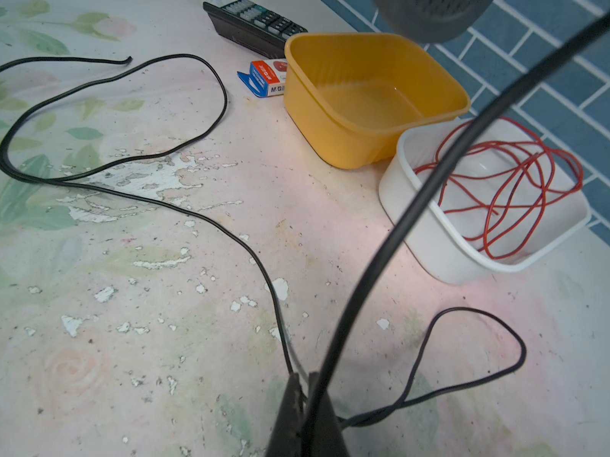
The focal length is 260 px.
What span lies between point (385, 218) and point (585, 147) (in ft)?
1.220

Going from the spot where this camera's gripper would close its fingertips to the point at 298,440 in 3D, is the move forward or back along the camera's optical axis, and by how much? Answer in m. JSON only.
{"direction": "back", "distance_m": 0.029}

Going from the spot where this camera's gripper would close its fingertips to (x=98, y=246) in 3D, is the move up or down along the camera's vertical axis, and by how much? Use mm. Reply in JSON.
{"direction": "up", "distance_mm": 41}

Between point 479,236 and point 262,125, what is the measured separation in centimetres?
29.2

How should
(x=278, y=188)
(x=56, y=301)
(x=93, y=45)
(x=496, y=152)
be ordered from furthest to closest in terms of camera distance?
(x=496, y=152)
(x=93, y=45)
(x=278, y=188)
(x=56, y=301)

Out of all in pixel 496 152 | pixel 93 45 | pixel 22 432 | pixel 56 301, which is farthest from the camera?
pixel 496 152

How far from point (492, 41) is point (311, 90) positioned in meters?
0.370

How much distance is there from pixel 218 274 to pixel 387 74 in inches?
15.84

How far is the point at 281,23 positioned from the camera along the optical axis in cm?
41.6

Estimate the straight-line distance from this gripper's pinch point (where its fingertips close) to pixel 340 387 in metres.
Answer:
0.123

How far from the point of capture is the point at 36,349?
0.515 ft

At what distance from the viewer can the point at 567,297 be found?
320 millimetres

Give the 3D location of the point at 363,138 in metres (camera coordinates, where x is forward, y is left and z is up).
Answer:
(0.264, -0.060, 0.084)

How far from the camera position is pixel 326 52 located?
34.9 centimetres

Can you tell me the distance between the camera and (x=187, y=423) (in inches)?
6.26

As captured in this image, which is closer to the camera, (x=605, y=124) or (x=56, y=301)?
(x=56, y=301)

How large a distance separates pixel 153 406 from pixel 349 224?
218 millimetres

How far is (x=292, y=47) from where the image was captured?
1.001 ft

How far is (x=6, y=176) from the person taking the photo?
0.204m

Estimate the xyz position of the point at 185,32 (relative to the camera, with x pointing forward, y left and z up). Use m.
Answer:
(0.366, 0.166, 0.253)

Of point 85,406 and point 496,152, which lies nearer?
point 85,406

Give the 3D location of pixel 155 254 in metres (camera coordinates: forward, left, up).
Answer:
(0.206, 0.121, -0.020)

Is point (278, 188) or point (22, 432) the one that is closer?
point (22, 432)

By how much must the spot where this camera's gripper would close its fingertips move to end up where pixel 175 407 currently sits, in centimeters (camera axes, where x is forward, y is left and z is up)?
(6.9, 8.2, -5.4)

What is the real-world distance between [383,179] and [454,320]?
5.99 inches

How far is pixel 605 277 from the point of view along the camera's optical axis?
1.194ft

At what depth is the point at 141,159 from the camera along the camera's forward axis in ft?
0.805
